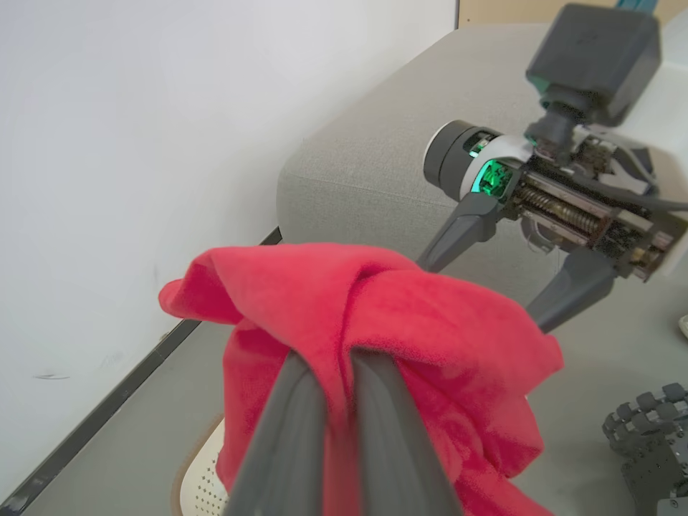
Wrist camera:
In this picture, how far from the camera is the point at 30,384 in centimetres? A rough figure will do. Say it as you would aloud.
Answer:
fifty-eight centimetres
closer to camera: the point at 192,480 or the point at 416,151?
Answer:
the point at 192,480
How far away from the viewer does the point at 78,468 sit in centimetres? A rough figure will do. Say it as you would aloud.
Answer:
sixty-six centimetres
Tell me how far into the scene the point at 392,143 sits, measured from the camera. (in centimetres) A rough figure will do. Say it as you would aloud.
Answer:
sixty-two centimetres
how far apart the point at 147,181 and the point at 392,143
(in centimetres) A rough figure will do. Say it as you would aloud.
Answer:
forty-seven centimetres
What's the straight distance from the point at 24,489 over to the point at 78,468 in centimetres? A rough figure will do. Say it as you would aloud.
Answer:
nine centimetres
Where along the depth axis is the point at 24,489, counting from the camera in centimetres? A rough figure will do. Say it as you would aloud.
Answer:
sixty centimetres
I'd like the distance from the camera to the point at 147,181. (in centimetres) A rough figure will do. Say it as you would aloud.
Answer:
sixty-seven centimetres
